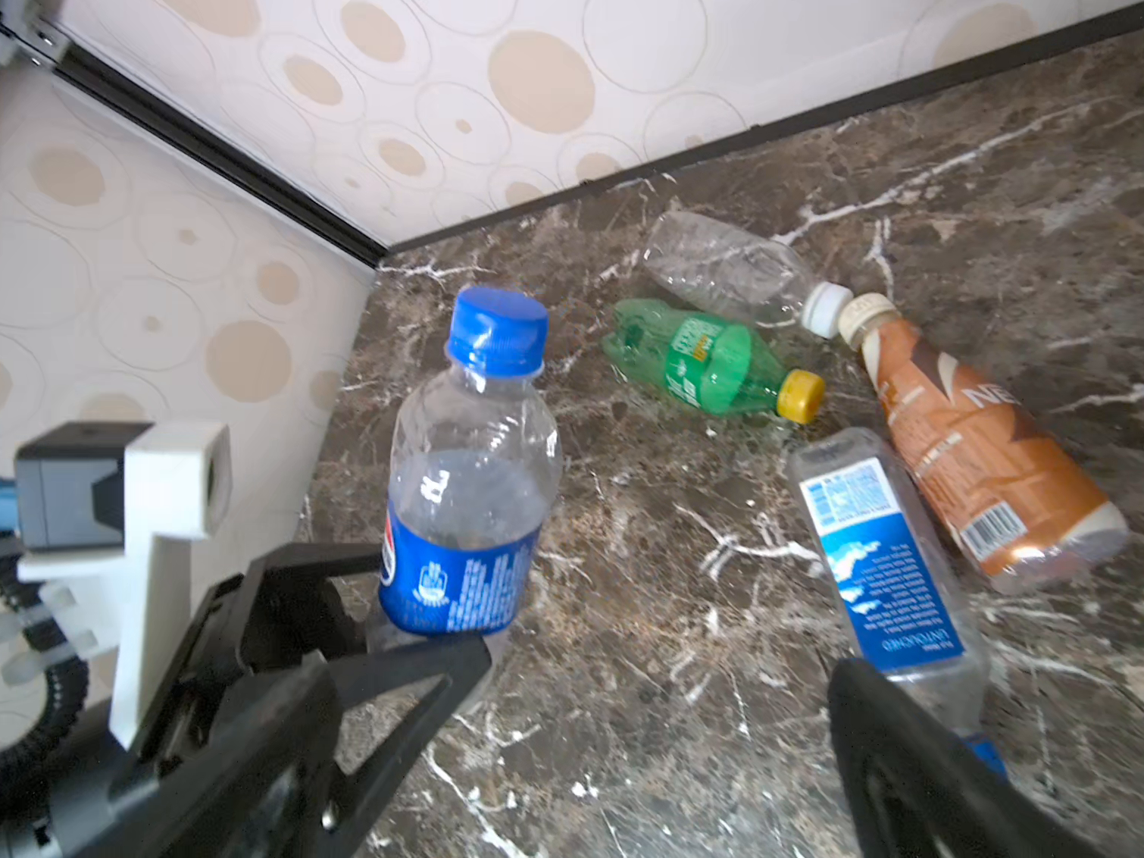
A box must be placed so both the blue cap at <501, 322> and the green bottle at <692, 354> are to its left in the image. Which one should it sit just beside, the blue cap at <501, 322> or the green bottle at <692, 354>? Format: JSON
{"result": "the green bottle"}
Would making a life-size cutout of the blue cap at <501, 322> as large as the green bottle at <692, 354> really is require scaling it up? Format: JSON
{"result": "yes"}
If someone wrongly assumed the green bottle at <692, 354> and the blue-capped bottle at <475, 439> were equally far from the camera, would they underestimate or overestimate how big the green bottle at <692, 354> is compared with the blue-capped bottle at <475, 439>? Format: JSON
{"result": "underestimate"}
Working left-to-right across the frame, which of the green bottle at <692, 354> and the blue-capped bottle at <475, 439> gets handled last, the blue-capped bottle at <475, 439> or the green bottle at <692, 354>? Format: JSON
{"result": "the green bottle"}
